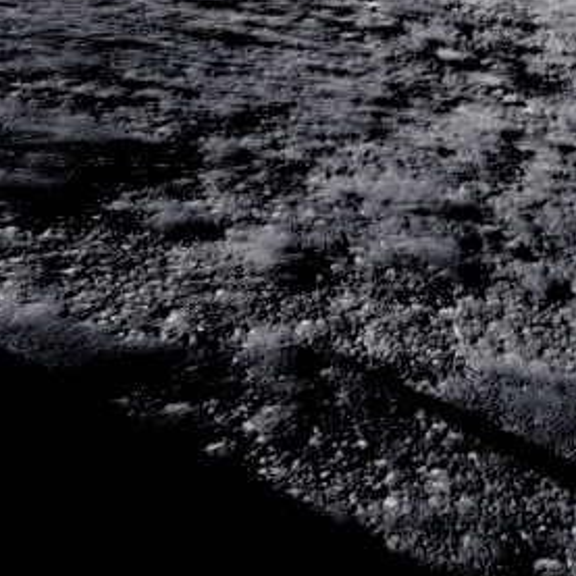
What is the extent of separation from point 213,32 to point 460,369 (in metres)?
9.82

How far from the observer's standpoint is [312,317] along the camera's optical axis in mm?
5599

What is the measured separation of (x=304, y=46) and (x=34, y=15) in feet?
16.6

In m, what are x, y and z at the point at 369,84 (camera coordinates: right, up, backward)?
(1.62, 3.82, -13.14)

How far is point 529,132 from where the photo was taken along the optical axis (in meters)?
13.6

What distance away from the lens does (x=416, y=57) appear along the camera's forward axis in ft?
52.5

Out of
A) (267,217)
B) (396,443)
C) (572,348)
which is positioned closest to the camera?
(396,443)

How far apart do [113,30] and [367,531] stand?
1041 cm

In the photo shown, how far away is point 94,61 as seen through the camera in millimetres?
10218

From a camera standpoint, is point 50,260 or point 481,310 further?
point 481,310

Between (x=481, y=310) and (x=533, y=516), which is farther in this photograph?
(x=481, y=310)

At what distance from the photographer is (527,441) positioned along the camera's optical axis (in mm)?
4565

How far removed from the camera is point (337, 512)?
3442 millimetres

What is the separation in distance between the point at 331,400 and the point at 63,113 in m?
5.45

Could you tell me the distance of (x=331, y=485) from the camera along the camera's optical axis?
3649 millimetres

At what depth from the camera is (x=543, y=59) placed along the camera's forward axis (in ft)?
63.3

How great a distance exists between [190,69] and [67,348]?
24.4 ft

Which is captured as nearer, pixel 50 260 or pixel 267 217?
pixel 50 260

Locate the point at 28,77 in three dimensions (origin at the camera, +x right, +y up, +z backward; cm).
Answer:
(-306, 247, -907)

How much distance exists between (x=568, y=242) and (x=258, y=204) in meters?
4.58

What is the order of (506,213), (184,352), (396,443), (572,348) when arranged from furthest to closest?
1. (506,213)
2. (572,348)
3. (184,352)
4. (396,443)

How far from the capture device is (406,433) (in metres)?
4.33

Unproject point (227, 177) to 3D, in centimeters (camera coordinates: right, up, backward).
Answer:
(-61, 118, -777)
